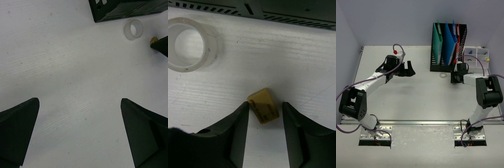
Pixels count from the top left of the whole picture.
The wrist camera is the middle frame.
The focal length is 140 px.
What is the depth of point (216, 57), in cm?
14.3
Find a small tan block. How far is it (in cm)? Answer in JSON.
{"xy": [263, 111], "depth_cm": 14.1}
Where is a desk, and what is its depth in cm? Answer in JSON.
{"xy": [319, 79], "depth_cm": 14.4}
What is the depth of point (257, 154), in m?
0.17
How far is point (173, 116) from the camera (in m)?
0.16
